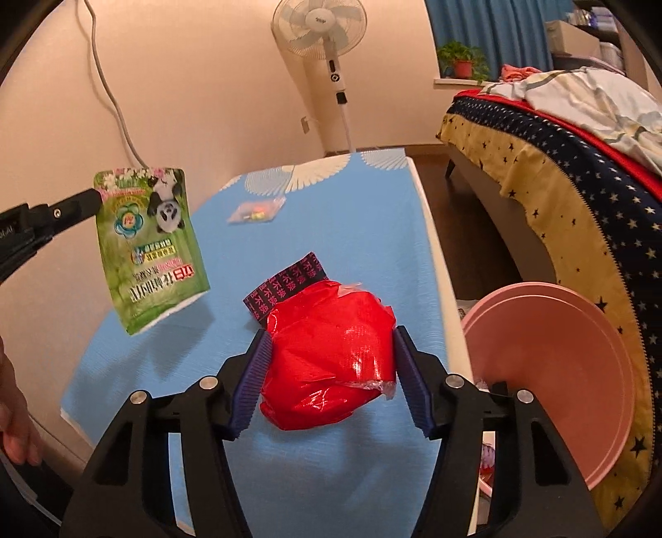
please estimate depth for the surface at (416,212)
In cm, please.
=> 30.7
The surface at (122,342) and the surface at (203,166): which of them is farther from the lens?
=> surface at (203,166)
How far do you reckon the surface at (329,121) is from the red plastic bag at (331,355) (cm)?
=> 156.5
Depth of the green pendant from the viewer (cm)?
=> green pendant not visible
